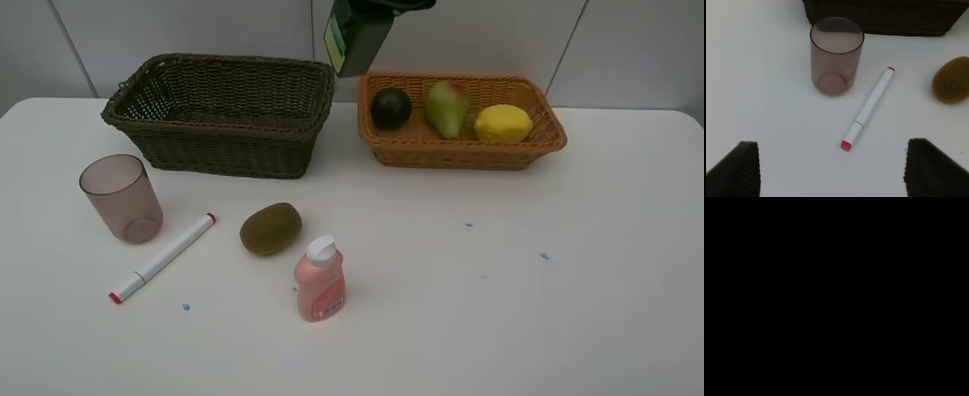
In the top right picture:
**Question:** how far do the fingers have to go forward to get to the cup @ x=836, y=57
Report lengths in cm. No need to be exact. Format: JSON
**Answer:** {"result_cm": 27}

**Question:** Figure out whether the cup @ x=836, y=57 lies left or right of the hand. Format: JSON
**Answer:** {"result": "right"}

